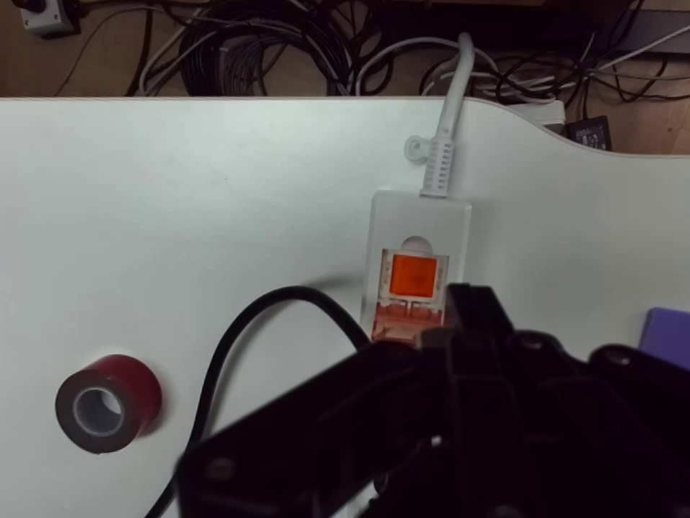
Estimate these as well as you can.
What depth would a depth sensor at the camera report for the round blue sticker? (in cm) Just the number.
No round blue sticker visible
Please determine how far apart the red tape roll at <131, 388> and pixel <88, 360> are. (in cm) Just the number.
4.4
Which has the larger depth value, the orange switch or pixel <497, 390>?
orange switch
